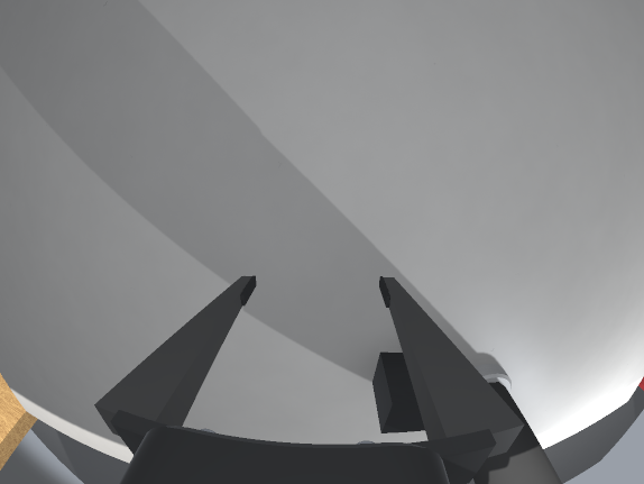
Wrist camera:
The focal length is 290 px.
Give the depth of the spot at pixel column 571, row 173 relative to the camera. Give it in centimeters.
19.0 centimeters
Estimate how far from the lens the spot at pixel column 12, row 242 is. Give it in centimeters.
22.5 centimeters
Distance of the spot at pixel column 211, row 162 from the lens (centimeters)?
19.7 centimeters
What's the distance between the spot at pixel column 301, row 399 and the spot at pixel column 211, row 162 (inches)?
9.6 inches
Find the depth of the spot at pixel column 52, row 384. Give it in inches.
12.5 inches
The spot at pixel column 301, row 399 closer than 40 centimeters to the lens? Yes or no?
yes
